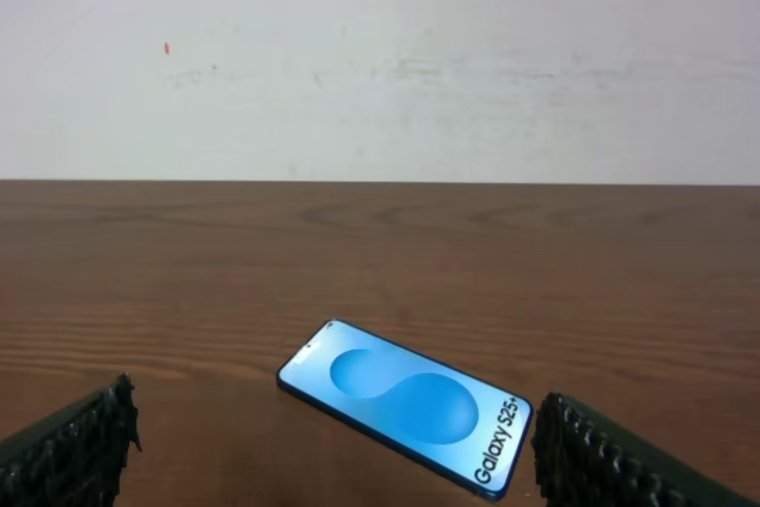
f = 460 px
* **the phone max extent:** 15.4 cm
